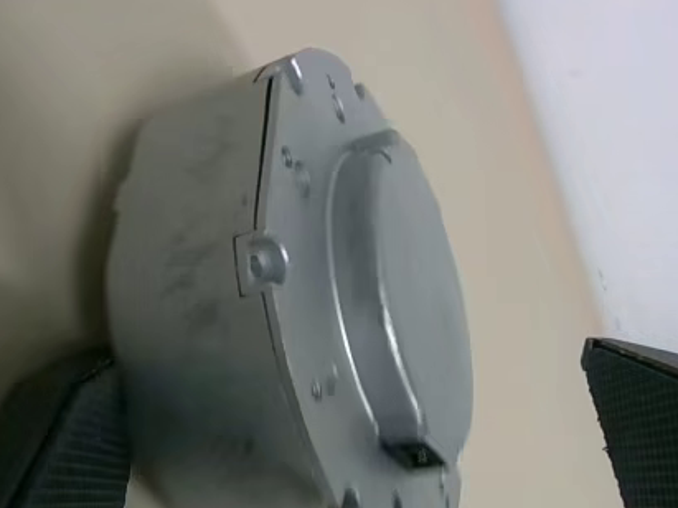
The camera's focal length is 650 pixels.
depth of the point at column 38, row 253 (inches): 3.7
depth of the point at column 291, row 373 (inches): 3.2
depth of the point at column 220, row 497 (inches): 3.6
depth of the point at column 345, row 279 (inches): 3.8
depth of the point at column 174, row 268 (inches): 3.4
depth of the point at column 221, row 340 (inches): 3.2
